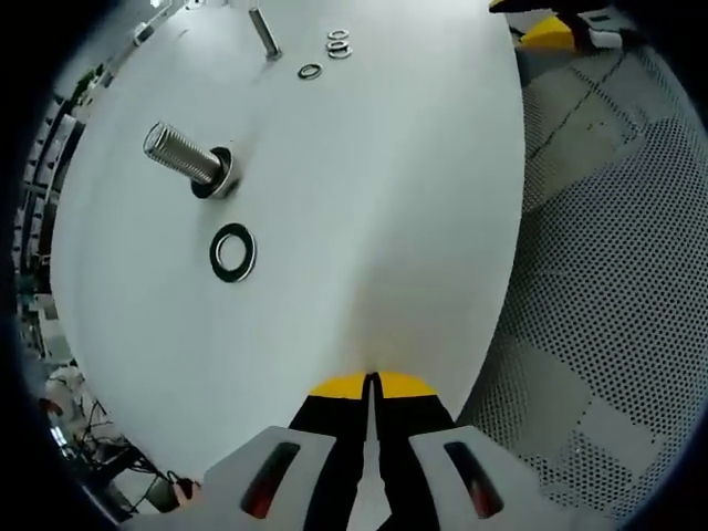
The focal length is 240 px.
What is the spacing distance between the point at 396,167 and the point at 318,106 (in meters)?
0.071

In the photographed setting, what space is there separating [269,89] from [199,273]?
0.148m

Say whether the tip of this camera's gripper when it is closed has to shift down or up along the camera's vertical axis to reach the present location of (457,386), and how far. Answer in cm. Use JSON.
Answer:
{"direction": "down", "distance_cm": 2.0}

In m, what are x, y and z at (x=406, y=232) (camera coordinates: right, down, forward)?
(0.021, -0.020, 0.124)

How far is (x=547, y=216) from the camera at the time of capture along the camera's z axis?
0.409 ft

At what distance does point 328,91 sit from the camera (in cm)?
12.7

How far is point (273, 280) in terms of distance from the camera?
0.414 ft

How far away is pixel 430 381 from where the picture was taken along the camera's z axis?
0.122 m

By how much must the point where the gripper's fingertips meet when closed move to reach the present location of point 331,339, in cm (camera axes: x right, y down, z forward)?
(-1.7, -1.2, 0.0)

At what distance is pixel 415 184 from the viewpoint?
0.124m

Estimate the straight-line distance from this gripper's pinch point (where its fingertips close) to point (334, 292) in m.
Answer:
0.041

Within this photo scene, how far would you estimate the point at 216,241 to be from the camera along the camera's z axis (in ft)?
0.417

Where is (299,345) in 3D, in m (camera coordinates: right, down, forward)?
(-0.039, 0.043, 0.125)

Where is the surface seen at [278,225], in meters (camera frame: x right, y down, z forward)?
(-0.052, -0.026, 0.127)

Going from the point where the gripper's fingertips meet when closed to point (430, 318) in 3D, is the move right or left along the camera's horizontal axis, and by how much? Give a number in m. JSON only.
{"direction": "right", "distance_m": 0.037}

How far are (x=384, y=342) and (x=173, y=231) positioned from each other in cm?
17.1

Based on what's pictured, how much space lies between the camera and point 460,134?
0.403 feet

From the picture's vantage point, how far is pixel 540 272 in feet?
0.407

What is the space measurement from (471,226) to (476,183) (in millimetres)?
27

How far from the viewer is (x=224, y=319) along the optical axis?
0.418ft

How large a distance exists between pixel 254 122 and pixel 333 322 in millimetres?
148

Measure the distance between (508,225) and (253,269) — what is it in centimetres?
15.4
